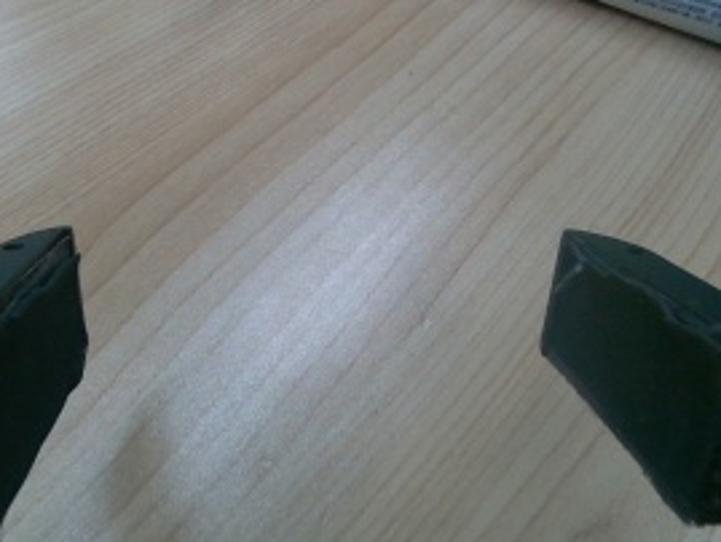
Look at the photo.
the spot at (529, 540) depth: 4.8 in.
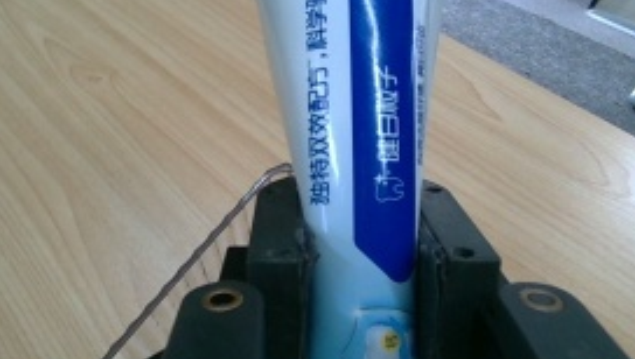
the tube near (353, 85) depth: 3.1 in.
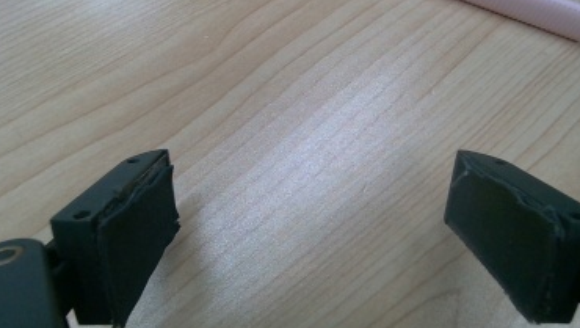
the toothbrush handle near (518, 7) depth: 5.9 in.
